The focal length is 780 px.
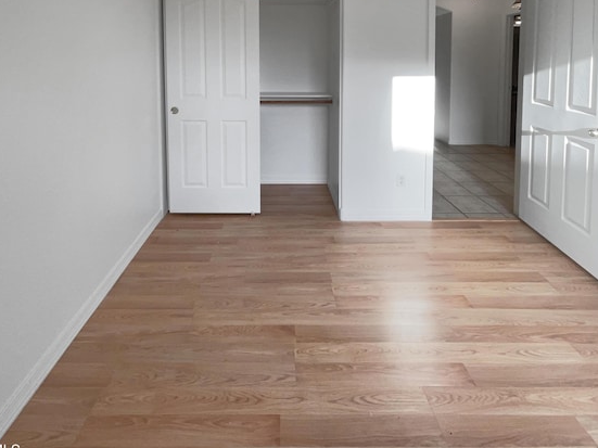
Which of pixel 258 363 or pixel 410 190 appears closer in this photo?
pixel 258 363

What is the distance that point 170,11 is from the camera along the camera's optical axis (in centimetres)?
608

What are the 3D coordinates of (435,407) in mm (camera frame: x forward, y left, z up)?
(2856, -499, -669)

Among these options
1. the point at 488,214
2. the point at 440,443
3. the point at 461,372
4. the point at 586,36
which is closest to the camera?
the point at 440,443

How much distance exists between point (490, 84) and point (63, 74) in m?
9.36

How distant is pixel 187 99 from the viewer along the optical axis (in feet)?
20.5

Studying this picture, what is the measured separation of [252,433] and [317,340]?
952 millimetres

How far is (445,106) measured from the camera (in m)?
12.2

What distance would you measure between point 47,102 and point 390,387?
1.78m

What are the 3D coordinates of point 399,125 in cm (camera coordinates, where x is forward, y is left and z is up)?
(612, -79, 78)

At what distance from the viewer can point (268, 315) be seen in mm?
3898

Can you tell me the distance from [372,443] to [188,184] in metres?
4.13

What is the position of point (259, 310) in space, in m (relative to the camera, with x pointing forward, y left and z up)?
(3.97, 0.20, -0.44)

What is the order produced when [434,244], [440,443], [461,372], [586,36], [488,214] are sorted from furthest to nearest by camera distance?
[488,214], [434,244], [586,36], [461,372], [440,443]

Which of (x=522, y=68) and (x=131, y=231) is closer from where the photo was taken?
(x=131, y=231)

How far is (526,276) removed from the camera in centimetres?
460

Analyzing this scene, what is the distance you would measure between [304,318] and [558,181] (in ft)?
7.21

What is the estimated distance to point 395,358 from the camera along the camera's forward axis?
3.33 m

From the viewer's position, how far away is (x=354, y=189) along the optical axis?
6.20 metres

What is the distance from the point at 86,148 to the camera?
3.75 meters

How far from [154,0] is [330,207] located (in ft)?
7.40

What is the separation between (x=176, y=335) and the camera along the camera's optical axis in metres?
3.60
